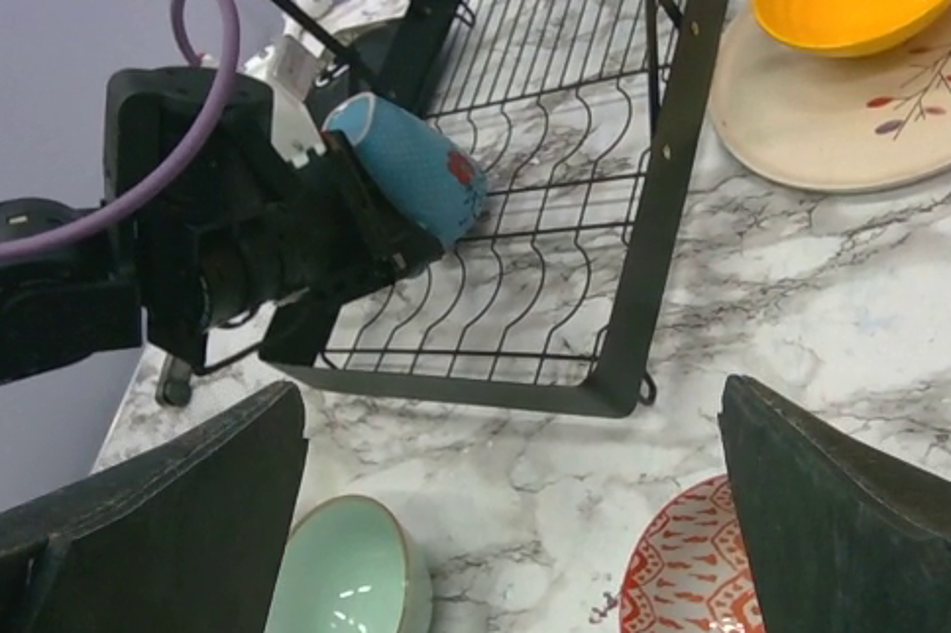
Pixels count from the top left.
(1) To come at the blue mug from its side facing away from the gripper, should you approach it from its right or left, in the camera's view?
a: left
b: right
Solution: a
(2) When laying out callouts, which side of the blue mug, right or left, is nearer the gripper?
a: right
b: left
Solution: a
